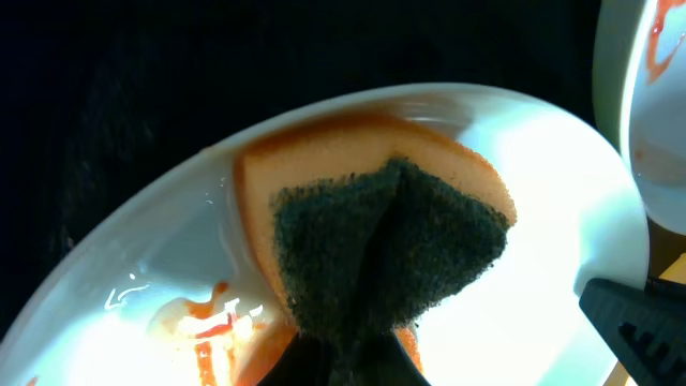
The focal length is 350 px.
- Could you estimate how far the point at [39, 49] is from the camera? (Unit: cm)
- Roughly 6.3 cm.
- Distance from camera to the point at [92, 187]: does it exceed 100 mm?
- No.
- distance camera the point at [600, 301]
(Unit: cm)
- Roughly 11.4 cm.
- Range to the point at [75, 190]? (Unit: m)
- Roughly 0.074 m.
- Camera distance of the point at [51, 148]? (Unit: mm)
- Roughly 70 mm.
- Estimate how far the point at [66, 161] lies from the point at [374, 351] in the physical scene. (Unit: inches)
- Roughly 2.9 in.
